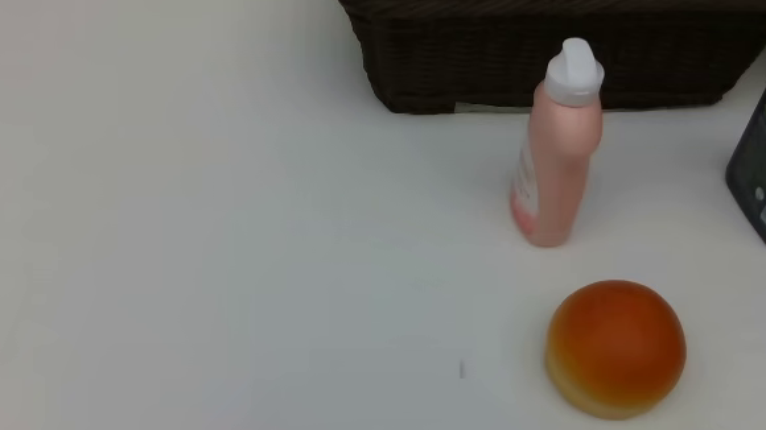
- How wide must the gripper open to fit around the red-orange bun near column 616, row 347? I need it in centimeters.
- 6.6 cm.
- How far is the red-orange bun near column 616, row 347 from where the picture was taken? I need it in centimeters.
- 38.6 cm.
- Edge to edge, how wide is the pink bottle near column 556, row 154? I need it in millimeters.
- 38 mm.
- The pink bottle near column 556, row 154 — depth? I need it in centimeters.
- 42.1 cm.
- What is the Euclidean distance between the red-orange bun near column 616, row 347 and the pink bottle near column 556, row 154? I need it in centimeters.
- 10.5 cm.
